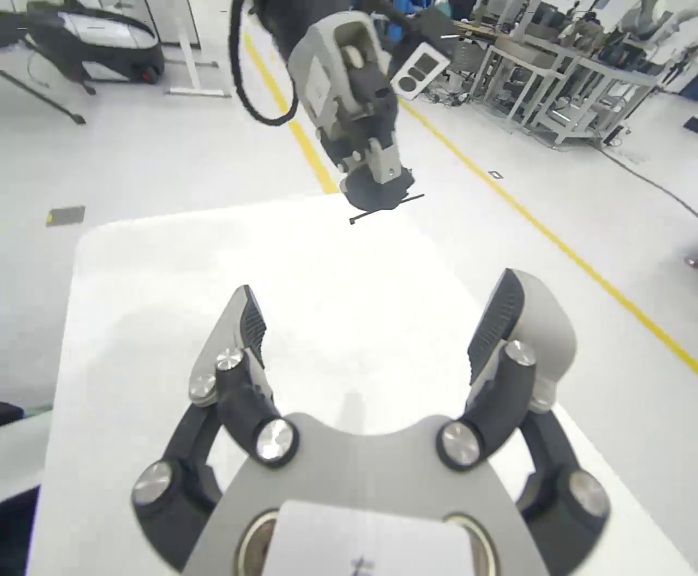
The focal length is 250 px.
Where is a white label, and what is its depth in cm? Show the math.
Location: (316, 539)
Edge pixels: (272, 538), (468, 538)
Size in pixels = 468 - 272 = 196 px
Real size ~ 3.7 cm
Distance = focal length * real size / size in pixels = 250 * 3.7 / 196 = 4.7 cm
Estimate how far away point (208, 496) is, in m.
0.065
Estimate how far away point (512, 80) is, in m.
3.313
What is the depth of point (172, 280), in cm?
37.9
